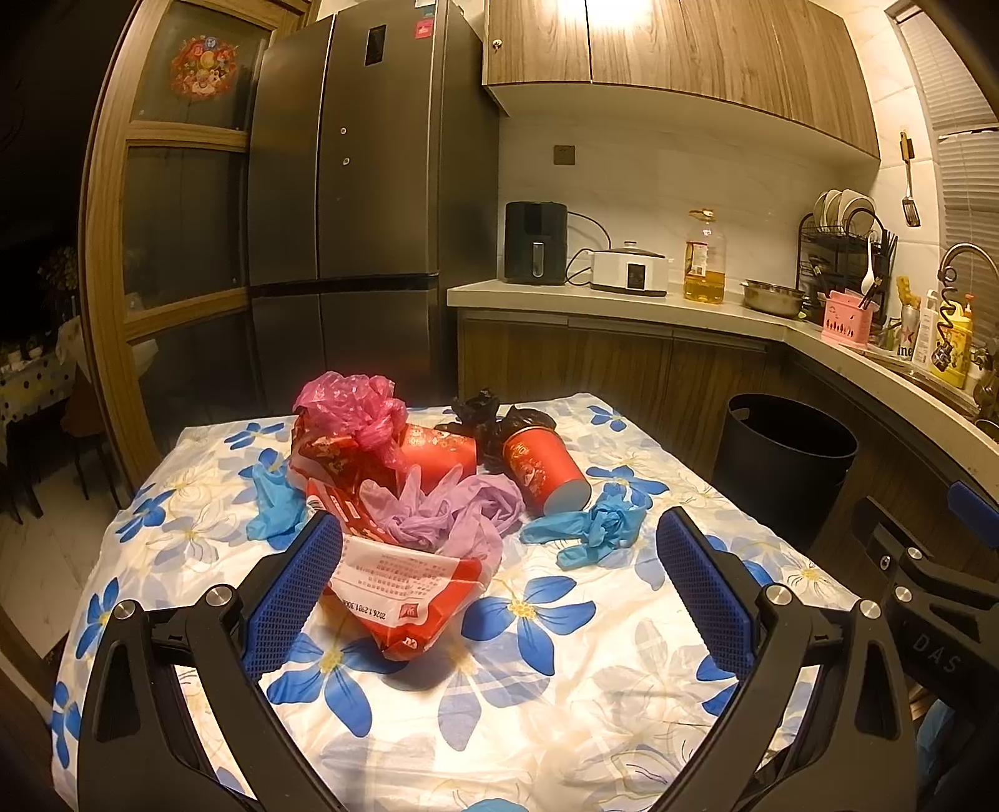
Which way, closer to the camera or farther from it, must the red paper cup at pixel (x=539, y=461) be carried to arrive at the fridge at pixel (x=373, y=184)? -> farther
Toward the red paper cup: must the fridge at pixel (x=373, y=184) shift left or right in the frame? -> right
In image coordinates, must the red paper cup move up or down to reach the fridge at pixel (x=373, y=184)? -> up
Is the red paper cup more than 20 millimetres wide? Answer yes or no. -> yes
